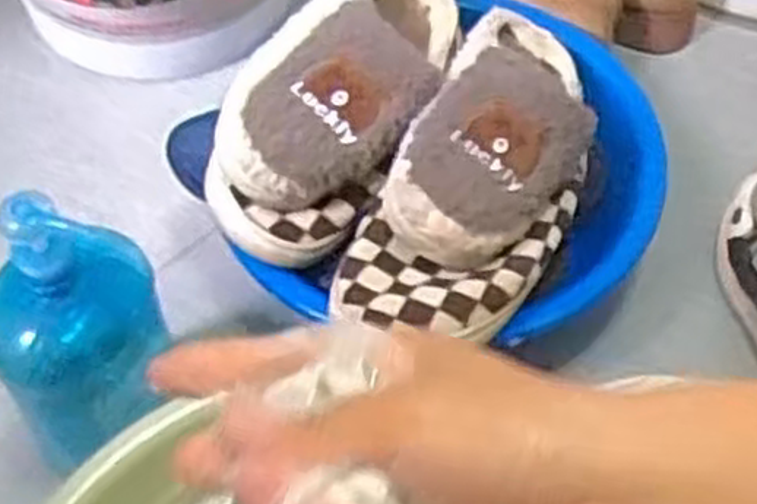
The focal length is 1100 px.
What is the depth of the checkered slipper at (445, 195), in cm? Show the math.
Edge pixels: (548, 31), (389, 329)
Real span parallel to the image plane ~ 23.8 cm
Span in pixels = sqrt((548 - 389)**2 + (329 - 31)**2) = 338 px
Depth = focal length * real span / span in pixels = 1100 * 23.8 / 338 = 77.5 cm
